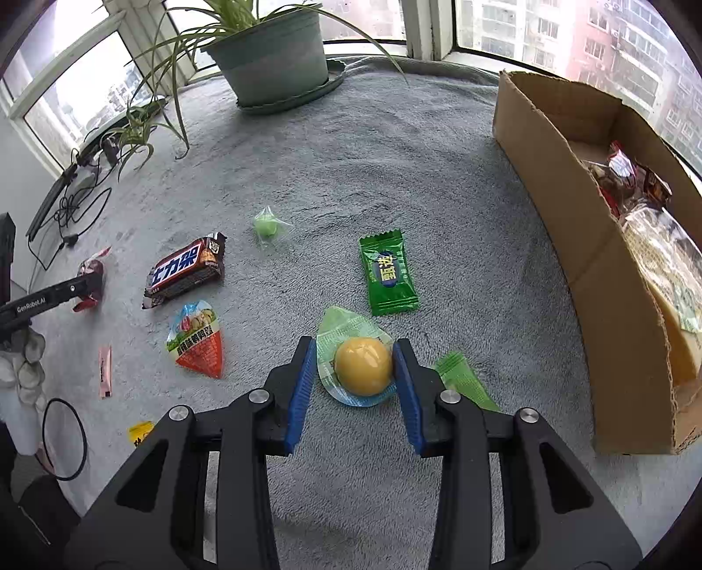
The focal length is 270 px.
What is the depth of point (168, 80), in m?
0.478
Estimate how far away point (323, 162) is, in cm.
20.2
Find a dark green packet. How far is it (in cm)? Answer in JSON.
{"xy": [391, 290], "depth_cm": 13.9}
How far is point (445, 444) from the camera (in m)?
0.063
